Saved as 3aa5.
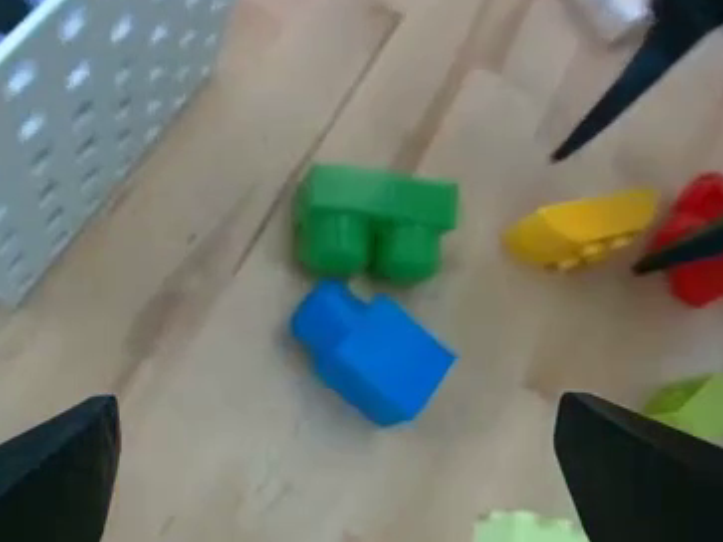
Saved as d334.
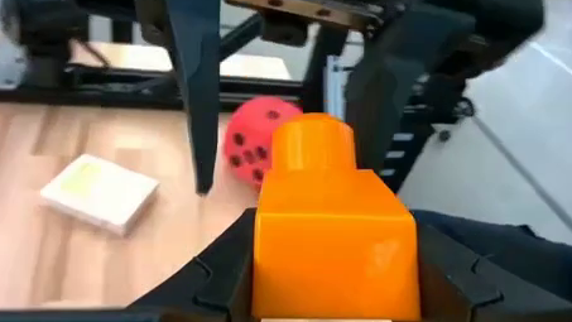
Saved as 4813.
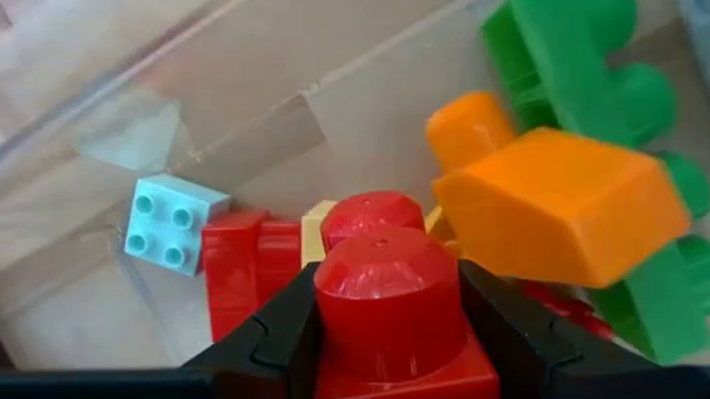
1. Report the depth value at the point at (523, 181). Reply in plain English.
Somewhere near 115 millimeters.
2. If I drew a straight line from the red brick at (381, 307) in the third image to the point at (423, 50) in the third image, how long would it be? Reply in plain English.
About 123 millimeters apart.
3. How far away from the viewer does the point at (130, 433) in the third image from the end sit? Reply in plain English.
I'd estimate 228 millimeters.
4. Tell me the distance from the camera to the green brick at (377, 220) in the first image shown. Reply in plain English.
Maybe 262 millimeters.
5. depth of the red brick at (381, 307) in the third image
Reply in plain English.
It's about 69 millimeters away.
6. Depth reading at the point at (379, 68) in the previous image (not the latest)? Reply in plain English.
I'd say 156 millimeters.
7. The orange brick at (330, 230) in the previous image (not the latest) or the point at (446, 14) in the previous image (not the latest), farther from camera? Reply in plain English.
The point at (446, 14) in the previous image (not the latest) is the farther one.
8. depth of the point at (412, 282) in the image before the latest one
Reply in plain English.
Somewhere near 79 millimeters.
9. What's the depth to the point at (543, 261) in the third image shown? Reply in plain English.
It's about 109 millimeters away.
